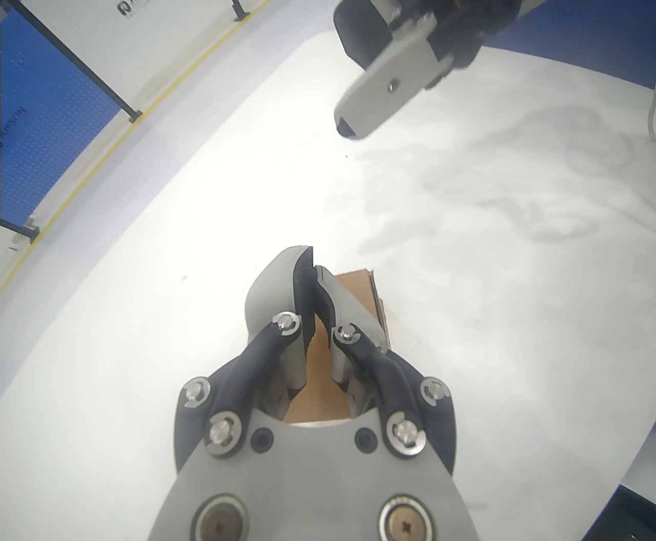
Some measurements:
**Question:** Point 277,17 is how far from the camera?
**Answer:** ~207.5 cm.

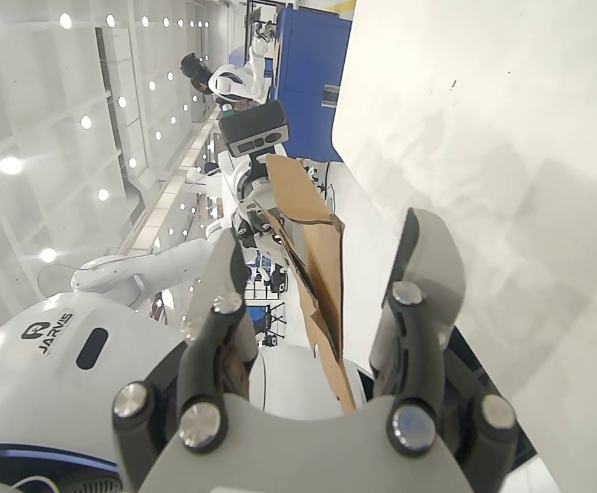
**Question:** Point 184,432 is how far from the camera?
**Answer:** ~5.7 cm.

